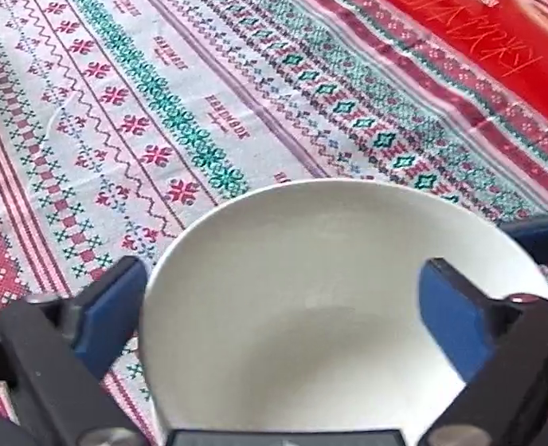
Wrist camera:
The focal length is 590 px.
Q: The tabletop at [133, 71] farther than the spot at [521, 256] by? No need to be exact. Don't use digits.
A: seven inches
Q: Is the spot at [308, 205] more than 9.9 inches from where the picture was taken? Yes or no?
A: no
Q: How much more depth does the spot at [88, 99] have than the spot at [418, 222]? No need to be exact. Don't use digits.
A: six inches
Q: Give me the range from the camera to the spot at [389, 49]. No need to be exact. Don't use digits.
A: sixteen inches
